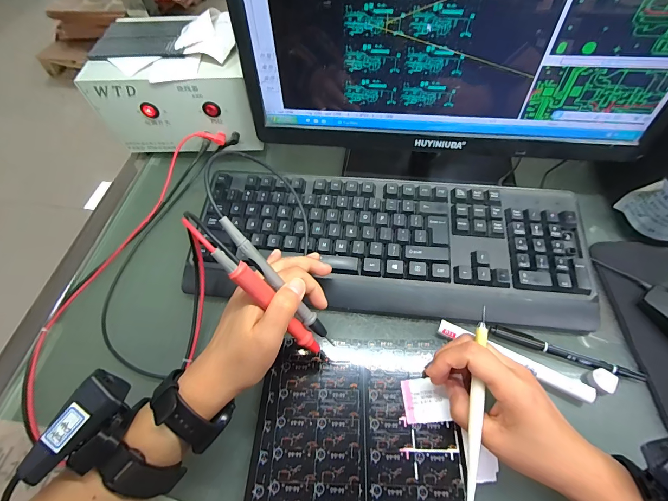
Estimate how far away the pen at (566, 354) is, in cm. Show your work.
Edge pixels: (489, 328), (647, 380)
Physical span across the view: about 16.5 cm
Apparent span = sqrt((647 - 489)^2 + (380 - 328)^2) = 166 px
Focal length: about 330 px
Distance from the camera = focal length * physical span / apparent span = 330 * 16.5 / 166 = 32.8 cm
